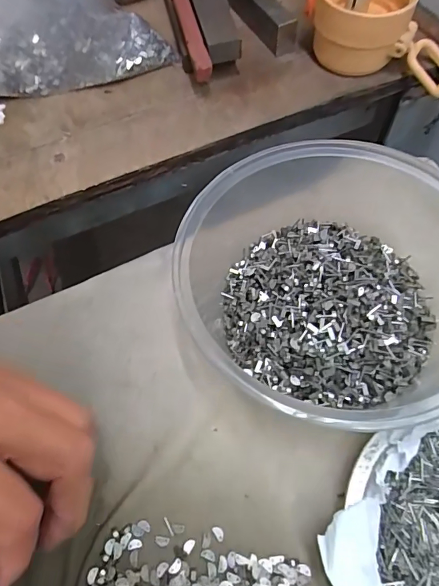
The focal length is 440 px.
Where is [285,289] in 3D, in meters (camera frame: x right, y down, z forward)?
(0.034, -0.002, 0.229)

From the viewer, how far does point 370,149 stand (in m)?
0.22

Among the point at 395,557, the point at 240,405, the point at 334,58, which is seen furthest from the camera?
the point at 334,58

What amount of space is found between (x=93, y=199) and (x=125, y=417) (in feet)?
0.47

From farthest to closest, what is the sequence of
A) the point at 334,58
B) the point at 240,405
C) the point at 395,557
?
the point at 334,58, the point at 240,405, the point at 395,557

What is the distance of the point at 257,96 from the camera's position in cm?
30.2

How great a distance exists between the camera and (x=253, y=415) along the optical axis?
0.23 meters

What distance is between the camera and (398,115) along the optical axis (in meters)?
0.33

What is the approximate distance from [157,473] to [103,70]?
0.28 meters

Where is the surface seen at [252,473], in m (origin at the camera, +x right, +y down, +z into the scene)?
(0.016, 0.087, 0.220)

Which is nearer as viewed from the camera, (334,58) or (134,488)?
(134,488)

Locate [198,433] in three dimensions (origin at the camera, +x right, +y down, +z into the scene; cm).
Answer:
(-1.1, 7.1, 22.7)

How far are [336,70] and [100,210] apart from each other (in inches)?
7.94

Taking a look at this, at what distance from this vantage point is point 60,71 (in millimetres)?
317

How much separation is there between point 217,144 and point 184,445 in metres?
0.19

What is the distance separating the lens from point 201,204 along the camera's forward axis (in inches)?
8.17

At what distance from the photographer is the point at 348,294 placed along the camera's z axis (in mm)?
220

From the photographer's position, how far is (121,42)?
31.4cm

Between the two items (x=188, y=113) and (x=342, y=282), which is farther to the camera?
(x=188, y=113)

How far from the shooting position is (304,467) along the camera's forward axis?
0.724 ft

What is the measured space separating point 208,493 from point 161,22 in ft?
1.25

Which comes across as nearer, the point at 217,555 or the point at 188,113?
the point at 217,555
